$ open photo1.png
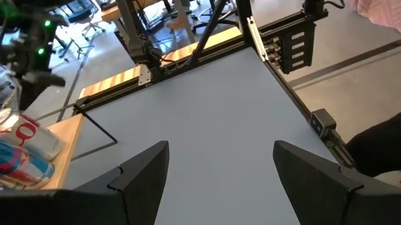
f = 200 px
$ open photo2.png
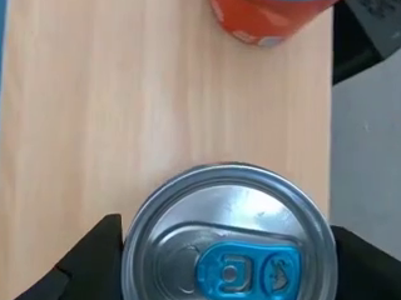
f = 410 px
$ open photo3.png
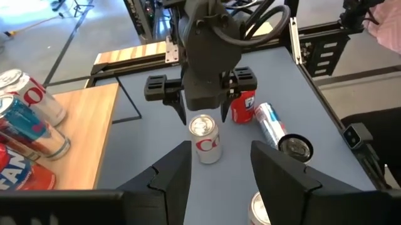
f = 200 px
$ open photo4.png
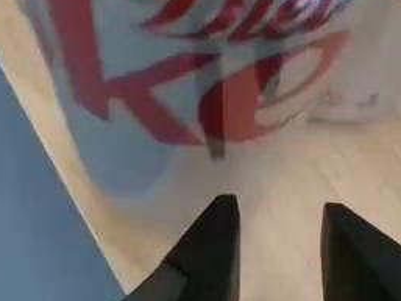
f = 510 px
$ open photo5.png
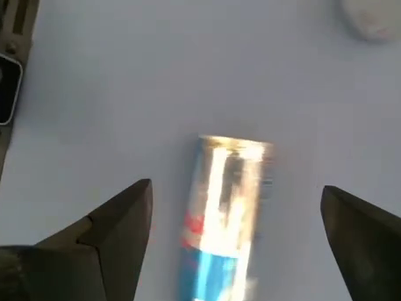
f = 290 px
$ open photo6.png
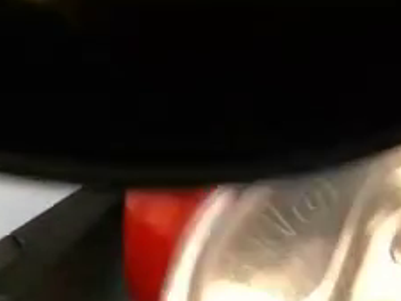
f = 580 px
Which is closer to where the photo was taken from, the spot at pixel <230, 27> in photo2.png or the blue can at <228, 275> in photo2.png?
blue can at <228, 275> in photo2.png

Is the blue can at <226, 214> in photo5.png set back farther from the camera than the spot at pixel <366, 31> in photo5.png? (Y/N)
N

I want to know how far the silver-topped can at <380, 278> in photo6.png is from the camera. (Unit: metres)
0.079

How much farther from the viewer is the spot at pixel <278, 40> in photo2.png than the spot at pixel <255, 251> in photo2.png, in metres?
0.149

